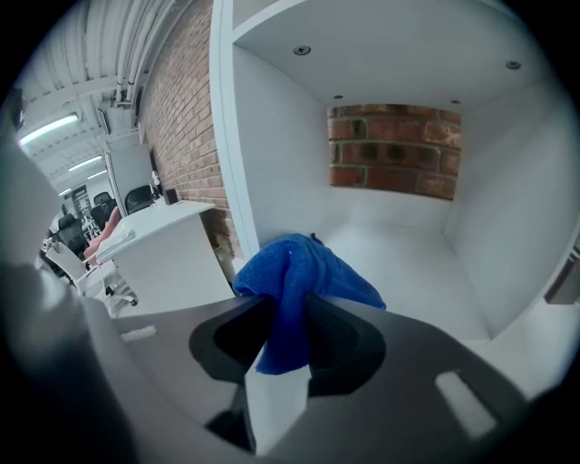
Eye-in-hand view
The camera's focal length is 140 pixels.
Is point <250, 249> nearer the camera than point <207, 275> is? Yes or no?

yes

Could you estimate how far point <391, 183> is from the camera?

0.285 meters

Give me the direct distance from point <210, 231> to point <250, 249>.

1.016 meters

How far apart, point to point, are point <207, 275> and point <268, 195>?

0.870 meters

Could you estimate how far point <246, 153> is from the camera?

0.098 meters

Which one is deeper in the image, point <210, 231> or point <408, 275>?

point <210, 231>

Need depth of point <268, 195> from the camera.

0.130 meters

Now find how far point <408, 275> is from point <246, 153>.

0.229 meters

